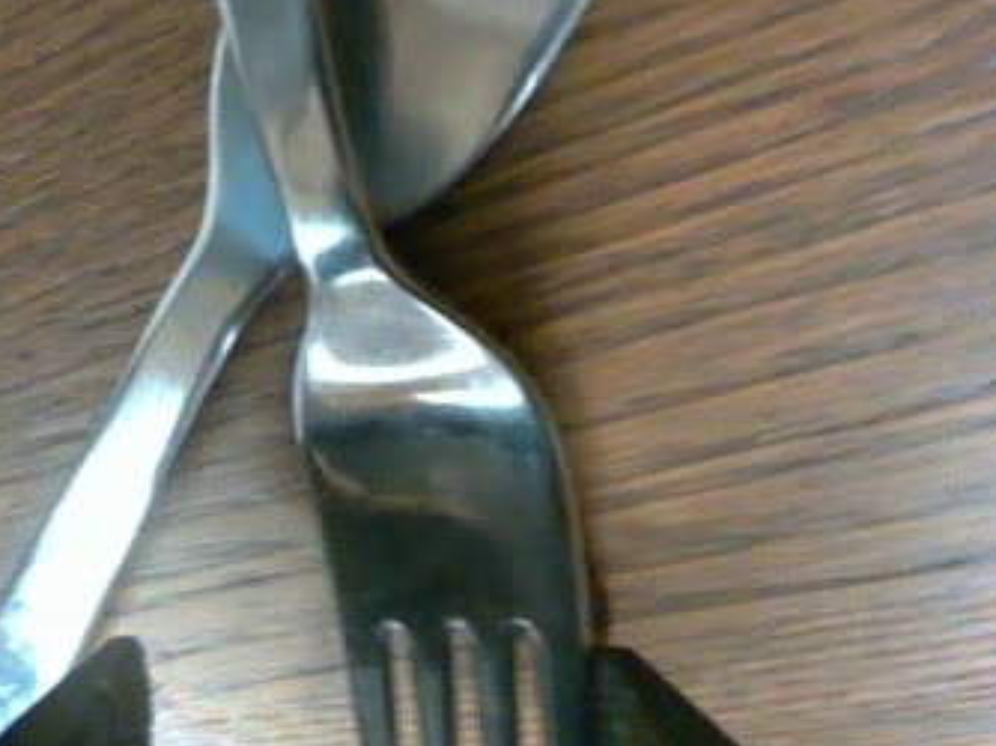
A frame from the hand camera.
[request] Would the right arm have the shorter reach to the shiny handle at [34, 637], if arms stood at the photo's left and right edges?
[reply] no
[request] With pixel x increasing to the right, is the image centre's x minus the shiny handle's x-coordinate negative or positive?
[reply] positive
